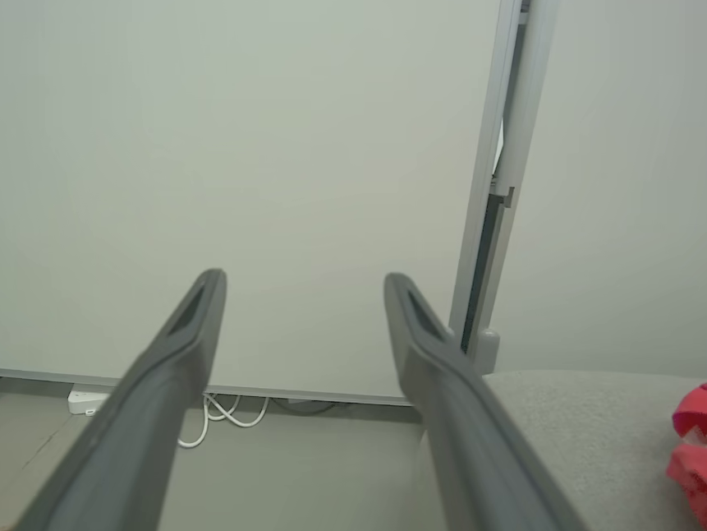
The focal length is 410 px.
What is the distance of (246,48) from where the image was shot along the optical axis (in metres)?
0.577

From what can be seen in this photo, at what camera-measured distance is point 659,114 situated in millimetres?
632

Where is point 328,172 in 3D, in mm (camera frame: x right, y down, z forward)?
(-43, -151, 649)

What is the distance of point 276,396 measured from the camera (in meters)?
0.807

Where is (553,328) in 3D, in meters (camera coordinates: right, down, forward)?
(0.359, 0.114, 0.768)

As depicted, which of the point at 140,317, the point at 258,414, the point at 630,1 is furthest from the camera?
the point at 258,414

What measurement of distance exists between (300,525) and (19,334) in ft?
2.192

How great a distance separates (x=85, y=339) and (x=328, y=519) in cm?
57.0

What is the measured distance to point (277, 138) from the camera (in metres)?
0.626

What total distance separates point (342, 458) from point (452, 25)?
74.5cm

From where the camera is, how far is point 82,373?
77.8cm

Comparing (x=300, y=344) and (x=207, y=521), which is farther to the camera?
(x=300, y=344)

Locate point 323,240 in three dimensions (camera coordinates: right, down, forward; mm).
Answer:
(-53, -43, 692)

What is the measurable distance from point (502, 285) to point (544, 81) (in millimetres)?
328

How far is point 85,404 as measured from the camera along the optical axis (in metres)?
0.785

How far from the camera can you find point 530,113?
0.629m

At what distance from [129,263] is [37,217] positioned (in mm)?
182

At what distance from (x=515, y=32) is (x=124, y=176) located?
64.3cm

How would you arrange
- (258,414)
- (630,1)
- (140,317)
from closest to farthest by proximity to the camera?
(630,1), (140,317), (258,414)

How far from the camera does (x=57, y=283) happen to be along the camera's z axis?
0.703m

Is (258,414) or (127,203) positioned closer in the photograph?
(127,203)

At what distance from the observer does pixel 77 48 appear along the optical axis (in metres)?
0.563
